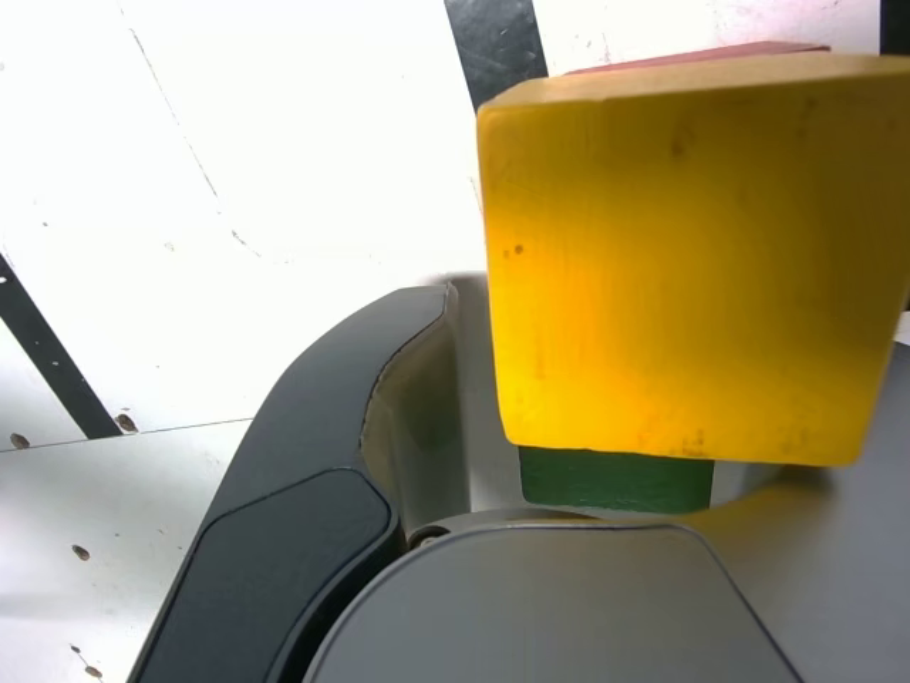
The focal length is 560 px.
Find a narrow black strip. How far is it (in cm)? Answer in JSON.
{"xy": [498, 36], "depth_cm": 12.1}
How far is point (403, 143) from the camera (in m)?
0.137
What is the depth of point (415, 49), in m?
0.126
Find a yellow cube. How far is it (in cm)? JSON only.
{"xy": [700, 221], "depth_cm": 5.3}
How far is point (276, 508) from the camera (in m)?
0.070
